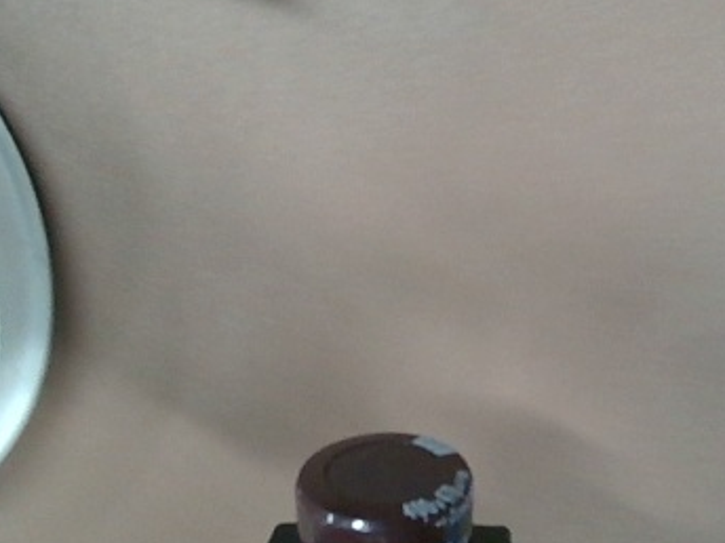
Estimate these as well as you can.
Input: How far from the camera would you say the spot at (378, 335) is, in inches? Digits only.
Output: 8.1
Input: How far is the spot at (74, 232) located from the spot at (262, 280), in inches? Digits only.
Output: 2.0
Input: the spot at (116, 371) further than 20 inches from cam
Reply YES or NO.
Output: NO
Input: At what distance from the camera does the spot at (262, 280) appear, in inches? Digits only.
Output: 8.2
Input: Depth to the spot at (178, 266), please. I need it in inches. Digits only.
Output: 8.4
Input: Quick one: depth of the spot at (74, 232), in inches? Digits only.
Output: 8.5
